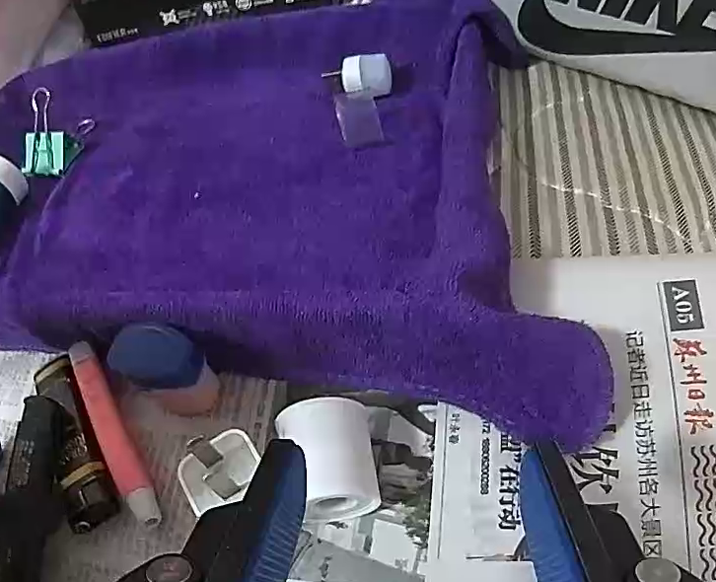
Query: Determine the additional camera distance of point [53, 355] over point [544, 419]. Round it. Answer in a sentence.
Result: It's 8 centimetres farther away.
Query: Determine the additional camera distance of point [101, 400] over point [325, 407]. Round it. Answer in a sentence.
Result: It's 4 centimetres farther away.
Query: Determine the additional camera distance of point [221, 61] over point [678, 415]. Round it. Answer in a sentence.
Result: It's 17 centimetres farther away.
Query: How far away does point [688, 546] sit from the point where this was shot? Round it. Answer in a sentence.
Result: Point [688, 546] sits about 15 centimetres away.
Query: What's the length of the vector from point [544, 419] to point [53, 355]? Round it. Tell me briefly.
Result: Roughly 21 centimetres in a straight line.
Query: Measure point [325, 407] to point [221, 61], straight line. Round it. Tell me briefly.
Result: roughly 25 centimetres
